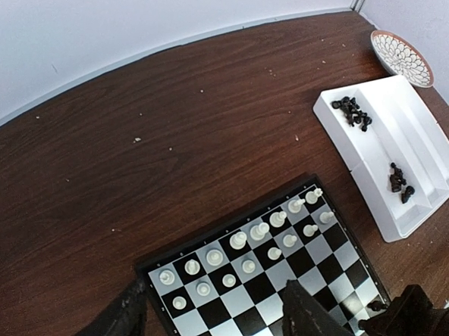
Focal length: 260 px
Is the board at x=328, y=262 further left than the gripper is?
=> no
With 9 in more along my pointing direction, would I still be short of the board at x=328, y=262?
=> no
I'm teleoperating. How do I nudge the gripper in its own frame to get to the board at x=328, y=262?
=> right: 5.9 in / down: 6.2 in / forward: 6.1 in
